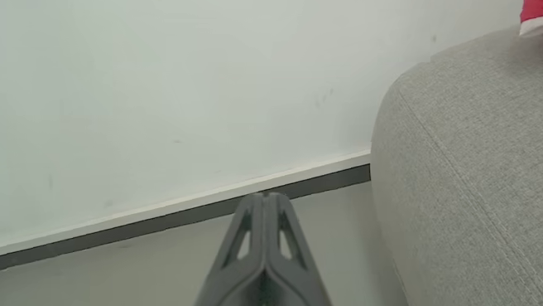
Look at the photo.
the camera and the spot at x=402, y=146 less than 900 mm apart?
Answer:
Yes
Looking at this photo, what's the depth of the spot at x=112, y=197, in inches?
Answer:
33.2
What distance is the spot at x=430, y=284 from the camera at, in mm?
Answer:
312
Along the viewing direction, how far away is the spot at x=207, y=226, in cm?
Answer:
86.0
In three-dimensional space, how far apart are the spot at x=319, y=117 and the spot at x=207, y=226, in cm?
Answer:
33.6
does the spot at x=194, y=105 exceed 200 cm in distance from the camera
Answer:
No
